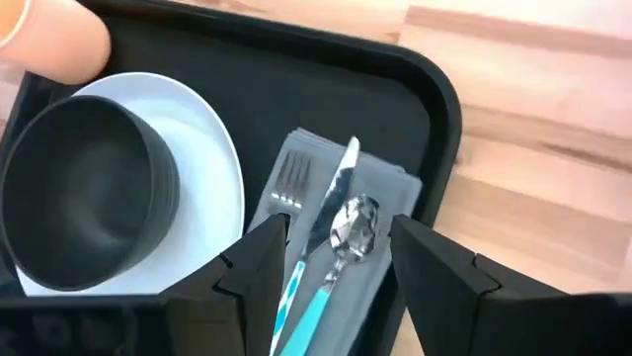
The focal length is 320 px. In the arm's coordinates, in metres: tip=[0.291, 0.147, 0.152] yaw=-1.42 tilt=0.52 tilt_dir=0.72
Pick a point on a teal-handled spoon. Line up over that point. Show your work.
Teal-handled spoon: pixel (348, 222)
Where the gripper would land: (387, 215)
Offset right in the image ≈ -0.028 m
Offset up in the image ≈ -0.005 m
Image right, in the arm's axes = (cos(yaw), sin(yaw)) = (cos(-1.42), sin(-1.42)) = (0.150, -0.989)
Image up, in the arm's axes = (-sin(yaw), cos(yaw)) = (0.989, 0.150)
Move = offset right × image right + offset up × image up = -0.028 × (0.150, -0.989) + (-0.005) × (0.989, 0.150) = (-0.009, 0.027) m
New position = tip + move = (0.291, 0.147) + (-0.009, 0.027) = (0.282, 0.174) m
Length of the move = √((-0.009)² + 0.027²) = 0.028 m
Lined up before moving (within 0.02 m)? 0.028 ≥ 0.02, so no
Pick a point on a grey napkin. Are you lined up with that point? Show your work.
Grey napkin: pixel (395, 188)
Where the gripper would land: (387, 215)
Offset right in the image ≈ 0.008 m
Offset up in the image ≈ 0.022 m
Image right, in the arm's axes = (cos(yaw), sin(yaw)) = (cos(-1.42), sin(-1.42)) = (0.150, -0.989)
Image up, in the arm's axes = (-sin(yaw), cos(yaw)) = (0.989, 0.150)
Move = offset right × image right + offset up × image up = 0.008 × (0.150, -0.989) + 0.022 × (0.989, 0.150) = (0.023, -0.005) m
New position = tip + move = (0.291, 0.147) + (0.023, -0.005) = (0.314, 0.142) m
Length of the move = √(0.023² + (-0.005)²) = 0.024 m
Lined up (within 0.02 m)? 0.024 ≥ 0.02, so no
